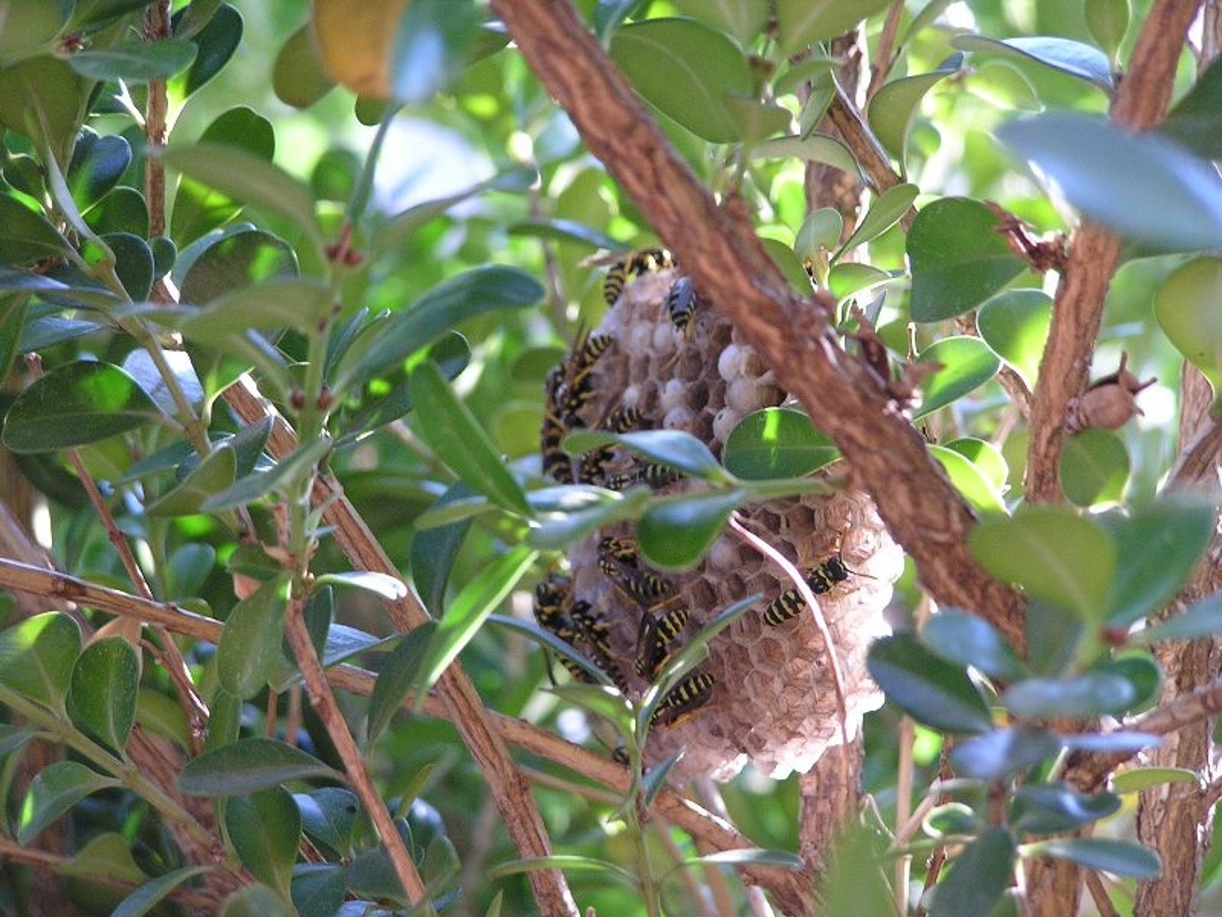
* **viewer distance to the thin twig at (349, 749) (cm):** 32.4
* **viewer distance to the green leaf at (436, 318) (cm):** 29.2
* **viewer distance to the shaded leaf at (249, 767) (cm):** 33.9
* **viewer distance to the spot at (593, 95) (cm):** 28.0
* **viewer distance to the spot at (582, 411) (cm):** 45.7
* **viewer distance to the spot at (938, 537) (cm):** 29.2
